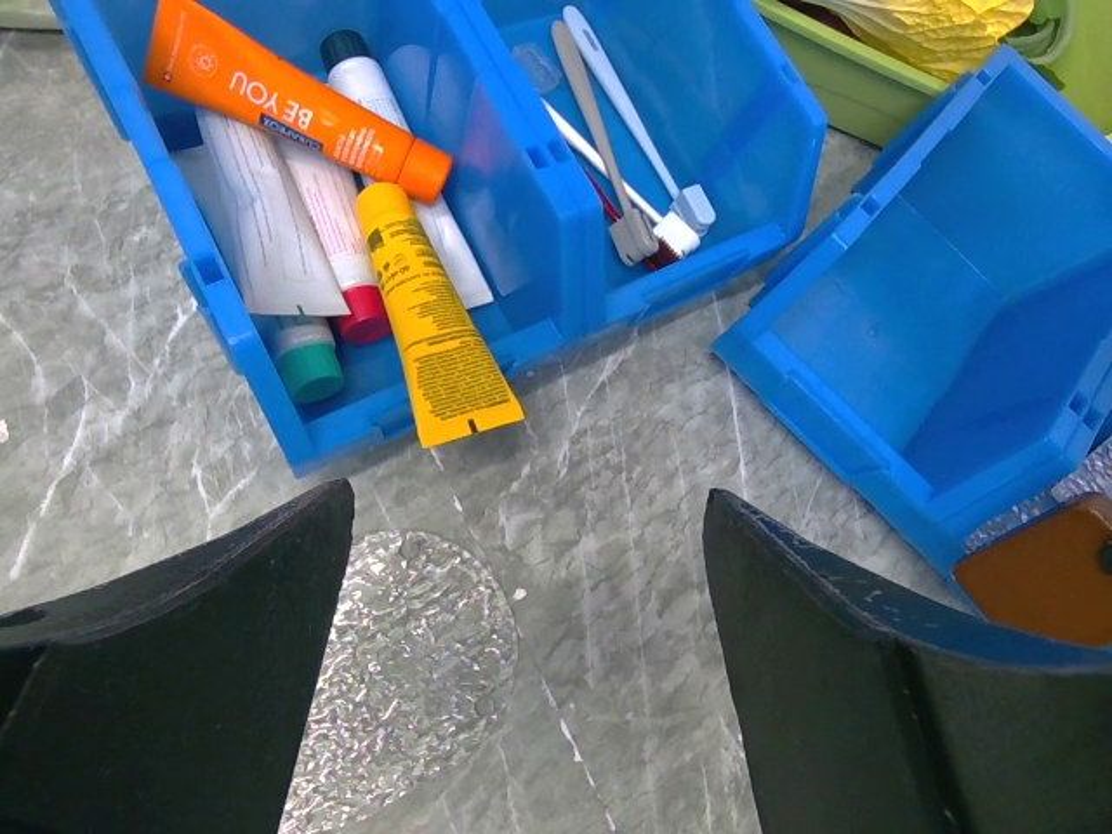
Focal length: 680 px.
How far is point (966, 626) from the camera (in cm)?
7.8
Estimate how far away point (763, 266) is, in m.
0.445
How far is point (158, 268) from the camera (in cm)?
35.2
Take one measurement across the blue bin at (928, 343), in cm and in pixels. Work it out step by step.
Physical size: about 16.7 cm
Edges: (855, 195), (1099, 428)
Size in pixels = sqrt((1099 - 855)^2 + (428 - 195)^2) = 337 px
